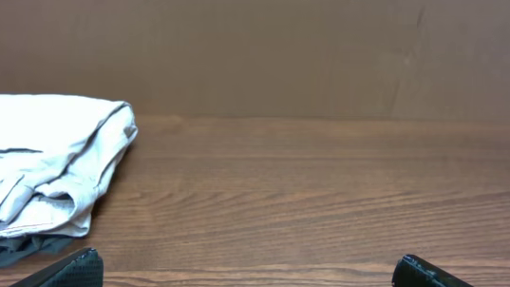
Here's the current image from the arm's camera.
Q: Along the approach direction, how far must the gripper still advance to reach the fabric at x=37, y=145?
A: Still 0.251m.
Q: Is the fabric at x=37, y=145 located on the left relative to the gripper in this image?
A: yes
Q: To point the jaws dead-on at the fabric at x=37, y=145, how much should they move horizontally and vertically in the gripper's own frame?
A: The gripper should go 0.245m left and 0.072m down.
